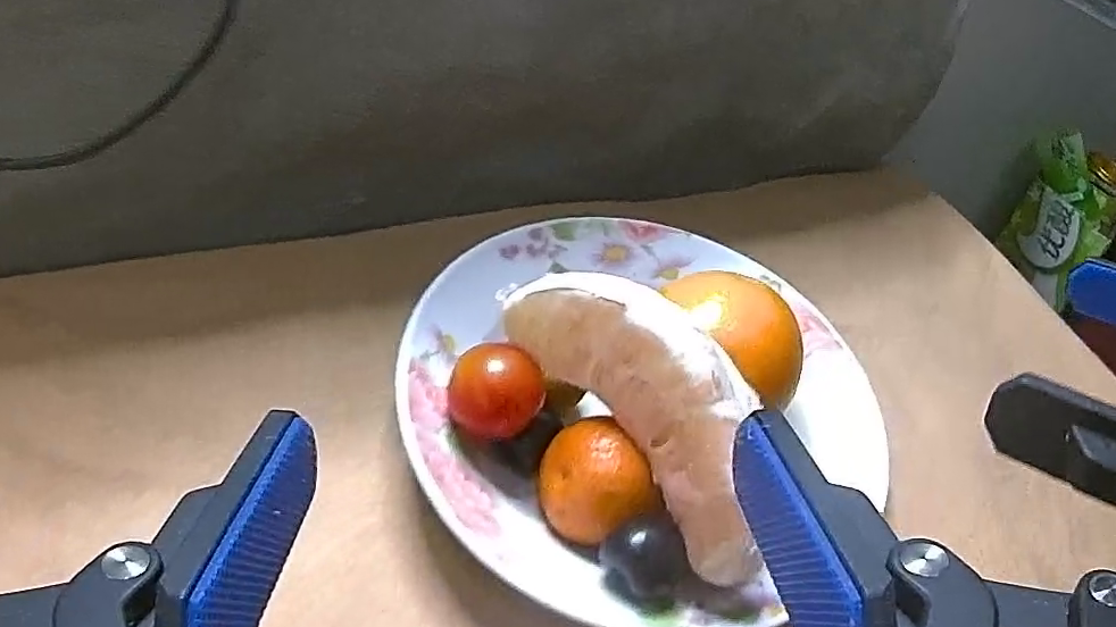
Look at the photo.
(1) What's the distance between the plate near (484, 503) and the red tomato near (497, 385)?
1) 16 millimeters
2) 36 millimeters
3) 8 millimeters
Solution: 2)
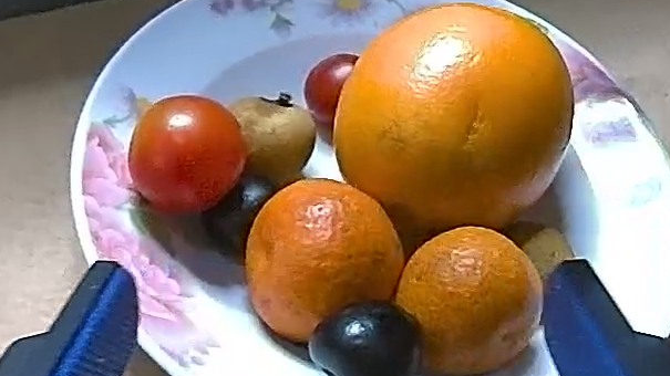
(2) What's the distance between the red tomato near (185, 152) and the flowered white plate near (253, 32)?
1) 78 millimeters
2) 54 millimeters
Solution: 1)
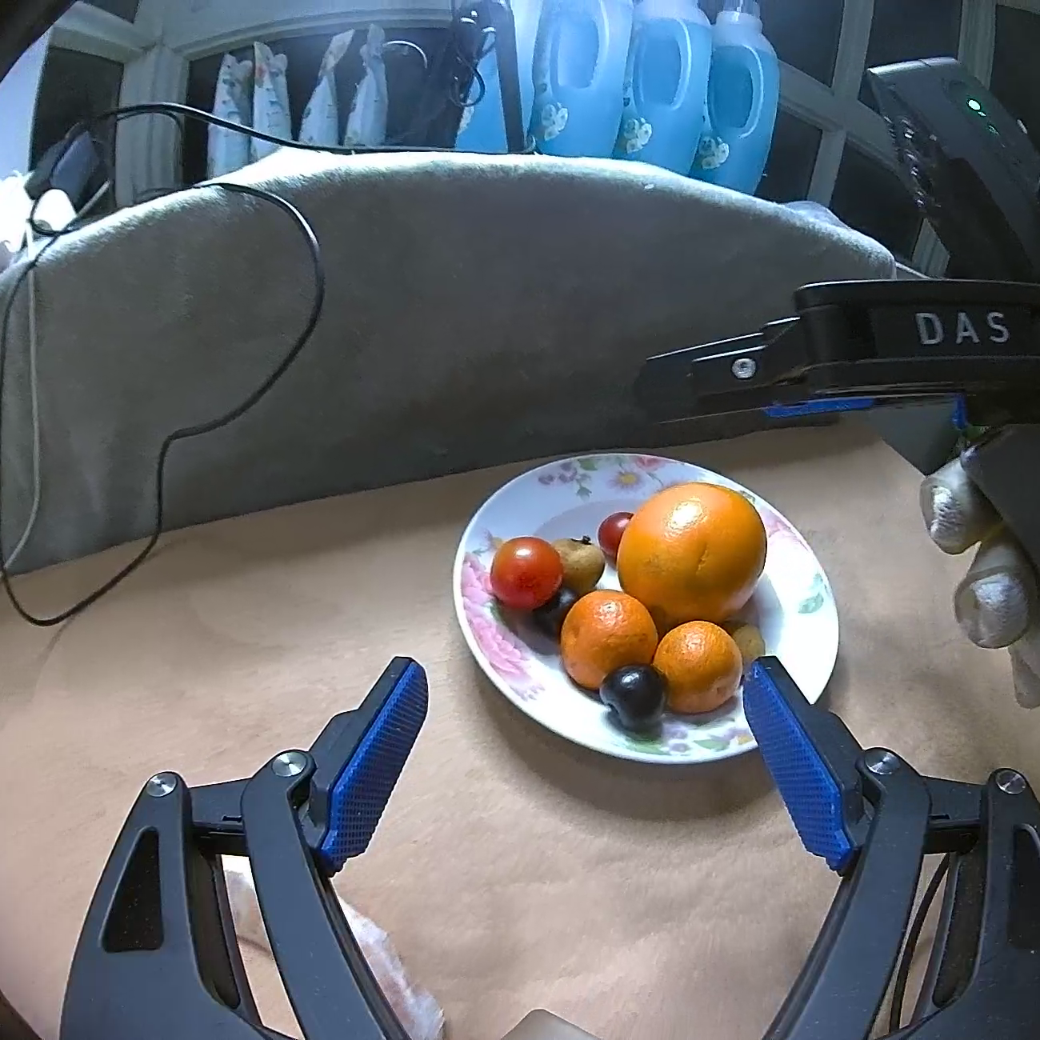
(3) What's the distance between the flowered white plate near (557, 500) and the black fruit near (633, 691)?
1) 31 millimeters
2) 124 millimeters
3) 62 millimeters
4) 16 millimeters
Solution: 2)
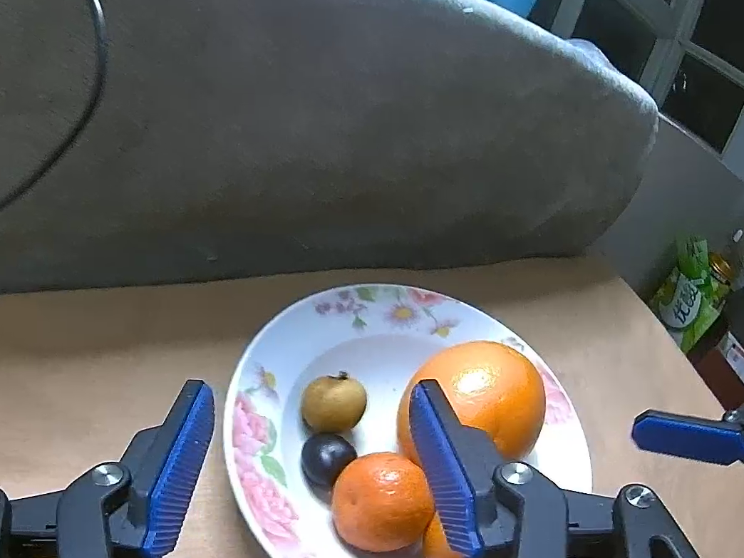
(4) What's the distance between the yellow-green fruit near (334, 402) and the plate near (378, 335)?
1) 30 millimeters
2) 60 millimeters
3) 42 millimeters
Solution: 2)
